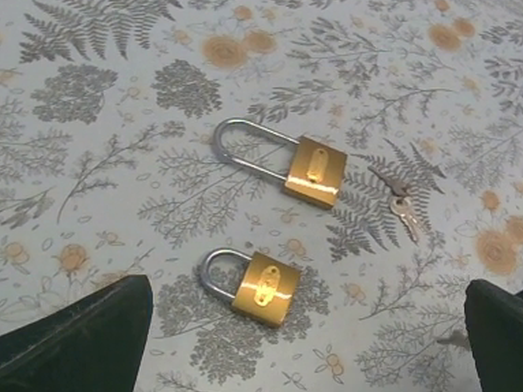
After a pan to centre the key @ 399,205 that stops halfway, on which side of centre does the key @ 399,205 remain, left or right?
Right
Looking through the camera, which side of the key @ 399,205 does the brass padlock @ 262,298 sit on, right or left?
Left
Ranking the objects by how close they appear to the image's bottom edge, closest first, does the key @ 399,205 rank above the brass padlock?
No
